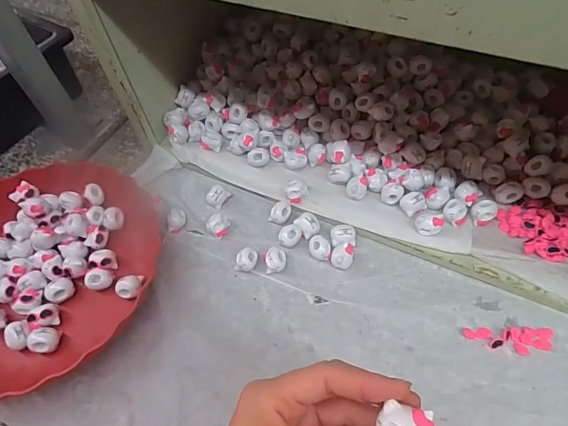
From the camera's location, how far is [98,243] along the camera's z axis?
1.363ft

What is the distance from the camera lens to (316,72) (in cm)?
45.9

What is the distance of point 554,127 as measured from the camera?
0.442m

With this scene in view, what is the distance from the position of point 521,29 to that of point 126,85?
1.204 ft

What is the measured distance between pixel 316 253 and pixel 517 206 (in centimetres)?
21.0

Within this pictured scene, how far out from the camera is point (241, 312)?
0.375m

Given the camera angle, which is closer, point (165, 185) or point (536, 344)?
point (536, 344)

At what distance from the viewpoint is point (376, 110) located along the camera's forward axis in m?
0.426

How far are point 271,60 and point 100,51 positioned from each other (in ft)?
0.671

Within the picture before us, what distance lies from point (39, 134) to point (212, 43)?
278 mm

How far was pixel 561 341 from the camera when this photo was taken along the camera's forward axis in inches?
13.45

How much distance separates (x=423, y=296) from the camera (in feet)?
1.217

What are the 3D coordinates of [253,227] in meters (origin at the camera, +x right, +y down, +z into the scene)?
(-0.034, 0.016, 0.429)

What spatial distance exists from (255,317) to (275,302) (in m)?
0.025

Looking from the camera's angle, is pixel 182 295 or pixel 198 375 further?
pixel 182 295

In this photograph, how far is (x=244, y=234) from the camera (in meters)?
0.426

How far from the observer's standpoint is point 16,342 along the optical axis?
1.160 ft

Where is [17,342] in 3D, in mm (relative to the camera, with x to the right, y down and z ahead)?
(-246, 120, 354)

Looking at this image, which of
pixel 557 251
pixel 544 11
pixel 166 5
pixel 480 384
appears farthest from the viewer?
pixel 166 5

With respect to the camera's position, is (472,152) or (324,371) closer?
(324,371)

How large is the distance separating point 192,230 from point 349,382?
0.277 meters

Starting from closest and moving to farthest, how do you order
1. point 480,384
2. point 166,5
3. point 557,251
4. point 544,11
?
1. point 544,11
2. point 480,384
3. point 557,251
4. point 166,5

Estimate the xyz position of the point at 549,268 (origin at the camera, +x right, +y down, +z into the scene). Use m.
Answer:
(0.245, 0.051, 0.359)
